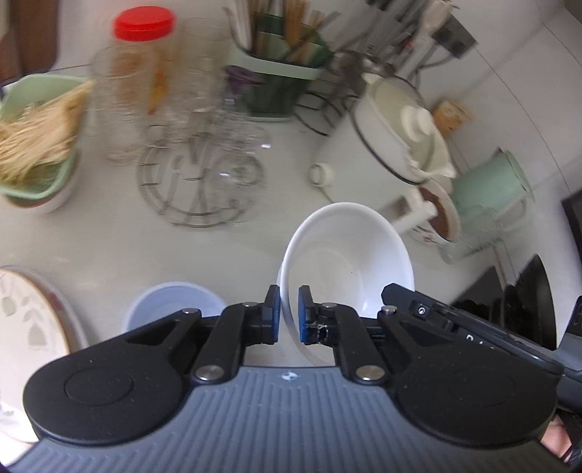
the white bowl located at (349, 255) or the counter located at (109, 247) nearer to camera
That would be the white bowl.
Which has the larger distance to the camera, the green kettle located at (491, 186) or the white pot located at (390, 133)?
The green kettle is deeper.
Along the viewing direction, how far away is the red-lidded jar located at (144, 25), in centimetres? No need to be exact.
The depth is 24 centimeters.
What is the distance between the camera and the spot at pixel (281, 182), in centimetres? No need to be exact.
Around 44 centimeters.
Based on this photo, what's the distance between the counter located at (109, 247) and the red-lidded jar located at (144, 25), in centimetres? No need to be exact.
29 centimeters or so.
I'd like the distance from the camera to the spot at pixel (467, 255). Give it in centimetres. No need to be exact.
54 centimeters or so.
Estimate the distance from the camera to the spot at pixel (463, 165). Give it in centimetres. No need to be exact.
The camera is 84 centimeters from the spot at pixel (463, 165).
